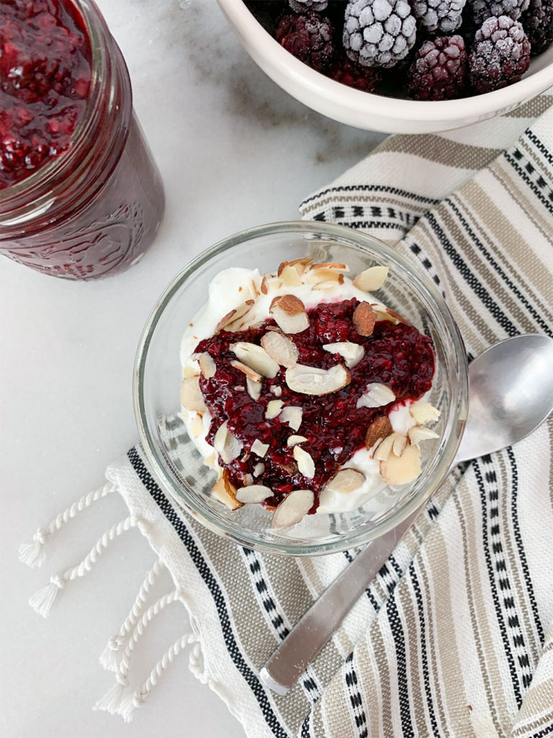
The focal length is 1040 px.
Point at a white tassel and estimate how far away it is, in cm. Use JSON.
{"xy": [47, 595], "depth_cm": 37.1}
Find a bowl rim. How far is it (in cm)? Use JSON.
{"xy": [189, 498], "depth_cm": 33.3}
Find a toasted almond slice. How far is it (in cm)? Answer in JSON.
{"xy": [317, 379], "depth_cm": 31.0}
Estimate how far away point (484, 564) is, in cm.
36.3
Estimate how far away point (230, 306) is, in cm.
33.3
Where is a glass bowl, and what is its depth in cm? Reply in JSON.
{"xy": [169, 375], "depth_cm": 36.2}
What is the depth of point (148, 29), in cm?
37.3
